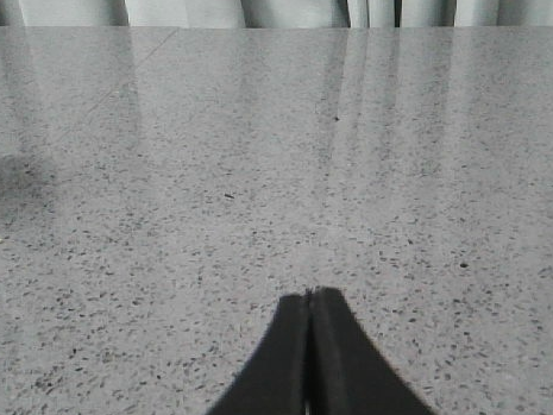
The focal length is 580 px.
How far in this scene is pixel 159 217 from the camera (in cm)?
29.6

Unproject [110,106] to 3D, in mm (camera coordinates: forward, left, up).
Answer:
(435, 122, 75)

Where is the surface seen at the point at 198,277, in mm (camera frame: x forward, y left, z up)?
(252, 33, -30)

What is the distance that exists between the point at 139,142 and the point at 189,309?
17.2cm

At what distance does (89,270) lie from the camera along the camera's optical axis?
0.261m

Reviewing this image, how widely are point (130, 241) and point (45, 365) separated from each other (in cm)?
7.6

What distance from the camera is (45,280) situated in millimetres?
257

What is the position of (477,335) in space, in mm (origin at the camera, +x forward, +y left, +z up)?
(214, -74, -47)

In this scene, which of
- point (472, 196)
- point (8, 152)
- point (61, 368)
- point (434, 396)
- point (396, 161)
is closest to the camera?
point (434, 396)

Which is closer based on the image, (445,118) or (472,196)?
(472,196)

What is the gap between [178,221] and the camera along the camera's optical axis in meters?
0.291

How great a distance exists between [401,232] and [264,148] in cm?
12.1

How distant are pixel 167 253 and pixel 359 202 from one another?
0.099m

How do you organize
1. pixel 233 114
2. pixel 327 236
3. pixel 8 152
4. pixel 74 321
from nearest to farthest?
pixel 74 321
pixel 327 236
pixel 8 152
pixel 233 114

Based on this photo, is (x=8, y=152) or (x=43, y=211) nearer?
(x=43, y=211)

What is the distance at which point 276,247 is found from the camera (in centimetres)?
26.8

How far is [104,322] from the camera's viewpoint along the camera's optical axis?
0.763 feet

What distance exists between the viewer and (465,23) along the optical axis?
2.028 ft

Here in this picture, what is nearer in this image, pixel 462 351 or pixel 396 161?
pixel 462 351

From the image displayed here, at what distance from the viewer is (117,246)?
275 mm

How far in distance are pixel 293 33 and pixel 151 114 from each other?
0.234 metres

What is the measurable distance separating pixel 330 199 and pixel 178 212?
0.254 feet

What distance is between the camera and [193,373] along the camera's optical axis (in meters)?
0.207
